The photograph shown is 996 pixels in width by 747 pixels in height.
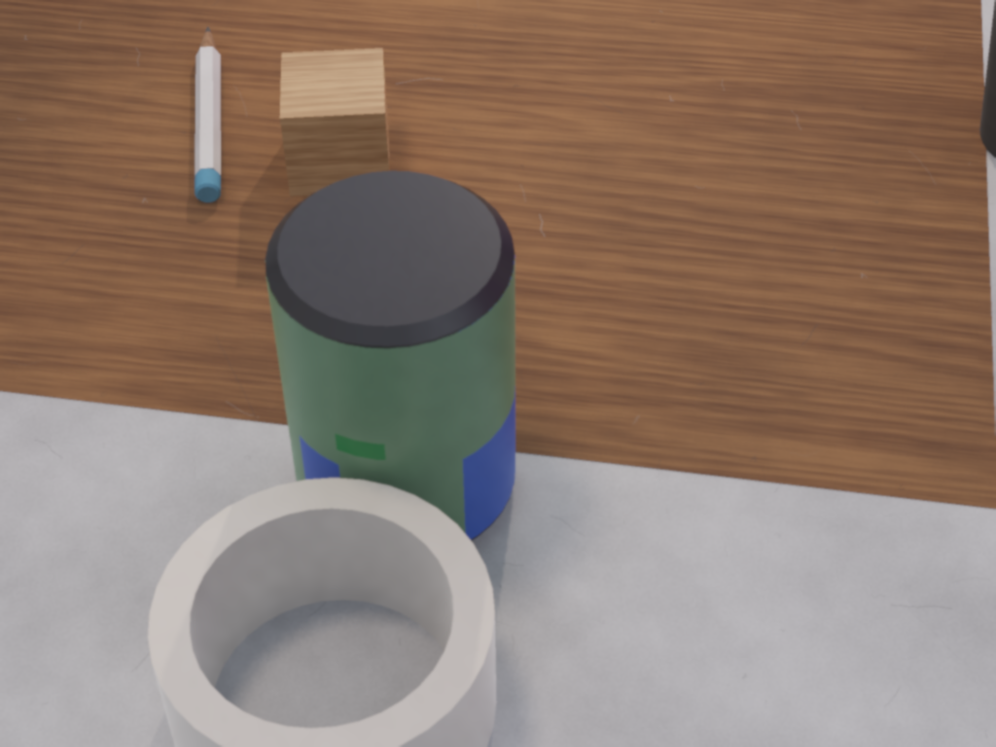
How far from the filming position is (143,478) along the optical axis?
61.1 centimetres

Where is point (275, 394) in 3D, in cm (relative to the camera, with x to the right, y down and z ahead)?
(-7.9, 0.7, 63.6)

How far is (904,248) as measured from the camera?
2.241 ft

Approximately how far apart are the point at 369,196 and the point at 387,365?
0.196 feet

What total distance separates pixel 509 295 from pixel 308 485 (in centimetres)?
8.6

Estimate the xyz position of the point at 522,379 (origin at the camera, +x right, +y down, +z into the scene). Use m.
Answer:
(0.009, 0.002, 0.640)

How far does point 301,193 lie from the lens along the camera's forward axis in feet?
2.31

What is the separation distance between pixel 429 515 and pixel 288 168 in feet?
0.68

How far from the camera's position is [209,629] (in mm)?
540

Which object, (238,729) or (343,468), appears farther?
(343,468)

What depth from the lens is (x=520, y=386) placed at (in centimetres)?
63.7

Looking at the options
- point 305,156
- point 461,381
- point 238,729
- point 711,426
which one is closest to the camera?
point 238,729

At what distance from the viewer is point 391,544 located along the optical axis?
1.794 ft

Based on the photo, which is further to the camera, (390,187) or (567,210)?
(567,210)

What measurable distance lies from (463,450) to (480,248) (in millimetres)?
65

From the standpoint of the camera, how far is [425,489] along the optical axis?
556 mm

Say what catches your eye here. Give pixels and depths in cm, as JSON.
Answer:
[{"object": "can", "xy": [400, 339], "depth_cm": 50.6}]

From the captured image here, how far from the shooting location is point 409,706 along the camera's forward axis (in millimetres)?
495
